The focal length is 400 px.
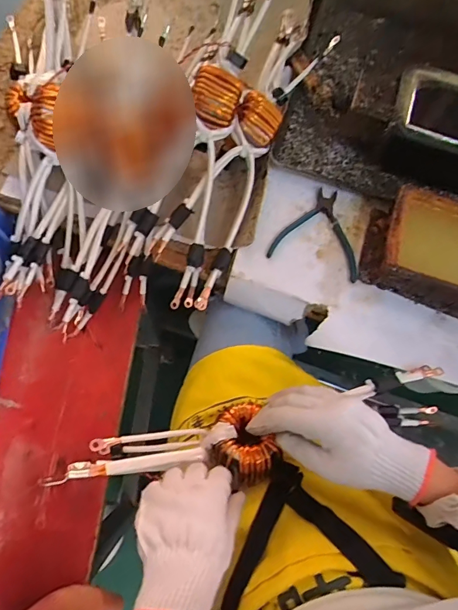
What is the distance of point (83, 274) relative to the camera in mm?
526

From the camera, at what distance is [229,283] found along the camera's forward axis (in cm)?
56.4

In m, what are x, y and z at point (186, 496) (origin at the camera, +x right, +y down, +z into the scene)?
(-0.038, 0.171, 0.360)

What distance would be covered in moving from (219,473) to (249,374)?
0.15 meters

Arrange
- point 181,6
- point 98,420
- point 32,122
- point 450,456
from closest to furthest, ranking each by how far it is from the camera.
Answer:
point 32,122
point 98,420
point 181,6
point 450,456

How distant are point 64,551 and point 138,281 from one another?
36.0 centimetres

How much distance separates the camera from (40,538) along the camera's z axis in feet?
1.66

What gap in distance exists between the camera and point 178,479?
40.0 cm

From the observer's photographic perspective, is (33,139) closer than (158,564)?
No

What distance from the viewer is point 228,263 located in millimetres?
560

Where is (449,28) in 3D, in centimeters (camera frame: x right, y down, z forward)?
(37.0, -46.3, 67.6)

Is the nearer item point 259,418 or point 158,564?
point 158,564

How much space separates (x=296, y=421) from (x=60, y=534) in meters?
0.35

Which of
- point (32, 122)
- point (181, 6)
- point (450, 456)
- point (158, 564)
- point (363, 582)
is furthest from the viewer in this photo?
point (450, 456)

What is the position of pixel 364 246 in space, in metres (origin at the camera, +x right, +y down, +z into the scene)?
(0.197, -0.084, 0.585)

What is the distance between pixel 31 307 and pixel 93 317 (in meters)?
0.09

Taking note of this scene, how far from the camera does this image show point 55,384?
22.25 inches

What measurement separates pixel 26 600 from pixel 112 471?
0.748 feet

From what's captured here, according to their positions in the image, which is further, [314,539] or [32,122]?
[32,122]

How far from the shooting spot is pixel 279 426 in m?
0.40

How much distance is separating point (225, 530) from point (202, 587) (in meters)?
0.05

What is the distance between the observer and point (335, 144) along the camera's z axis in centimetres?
64.1

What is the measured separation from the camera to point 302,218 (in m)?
0.59
